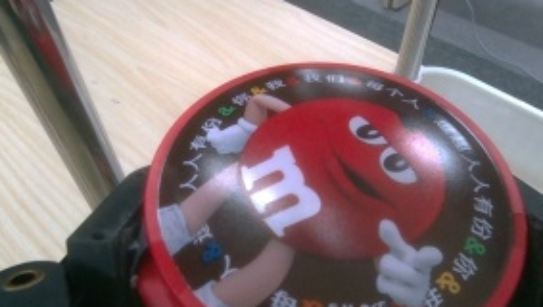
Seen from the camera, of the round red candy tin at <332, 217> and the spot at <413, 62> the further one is the spot at <413, 62>.
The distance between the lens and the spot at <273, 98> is 3.5 inches.
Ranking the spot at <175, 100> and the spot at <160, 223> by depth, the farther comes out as the spot at <175, 100>.
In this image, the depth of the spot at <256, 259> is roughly 2.7 inches.
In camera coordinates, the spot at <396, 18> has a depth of 61.1 inches.
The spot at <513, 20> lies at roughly 62.0 inches from the camera.
